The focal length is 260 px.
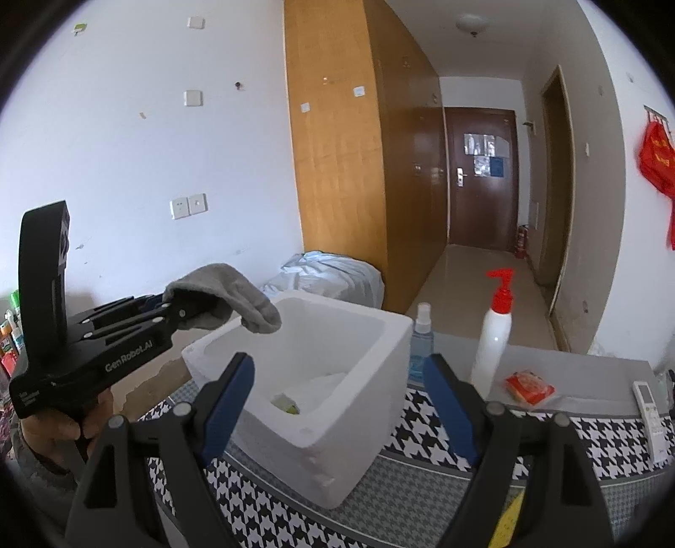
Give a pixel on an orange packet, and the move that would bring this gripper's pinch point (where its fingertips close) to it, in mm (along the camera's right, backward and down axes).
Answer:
(530, 386), offset (287, -158, 113)

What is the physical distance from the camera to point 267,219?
54.66 inches

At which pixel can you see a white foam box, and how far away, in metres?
(359,392), 0.174 metres

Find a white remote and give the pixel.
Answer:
(650, 407)

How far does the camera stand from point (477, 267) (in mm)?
2696

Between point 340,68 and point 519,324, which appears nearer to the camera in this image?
point 340,68

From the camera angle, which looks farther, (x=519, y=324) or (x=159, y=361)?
(x=519, y=324)

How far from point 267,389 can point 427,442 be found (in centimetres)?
22.1

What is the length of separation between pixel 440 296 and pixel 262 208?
1.645 meters

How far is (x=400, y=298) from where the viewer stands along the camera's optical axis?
1778 mm

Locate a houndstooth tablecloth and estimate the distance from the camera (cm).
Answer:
(439, 443), 26.8 cm

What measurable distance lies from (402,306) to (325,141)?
124.3cm

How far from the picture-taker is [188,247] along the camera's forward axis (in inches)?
39.61

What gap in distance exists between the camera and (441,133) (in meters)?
2.615

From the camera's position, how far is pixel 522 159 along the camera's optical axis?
8.108 feet

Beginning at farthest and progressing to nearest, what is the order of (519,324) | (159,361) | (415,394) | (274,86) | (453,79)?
(453,79), (519,324), (274,86), (159,361), (415,394)

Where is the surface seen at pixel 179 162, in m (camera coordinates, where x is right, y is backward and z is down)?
(-0.684, -0.869, -0.539)

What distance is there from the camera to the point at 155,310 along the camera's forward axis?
5.36 inches

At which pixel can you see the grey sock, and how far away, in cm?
[236, 295], 18.6 cm

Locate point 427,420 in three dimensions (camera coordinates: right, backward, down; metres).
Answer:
(0.123, -0.305, 0.183)

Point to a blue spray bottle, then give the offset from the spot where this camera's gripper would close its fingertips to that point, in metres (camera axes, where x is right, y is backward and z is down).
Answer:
(420,342), offset (0.117, -0.224, 0.043)

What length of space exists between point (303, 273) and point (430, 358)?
4.577 ft

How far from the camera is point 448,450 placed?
25.4cm
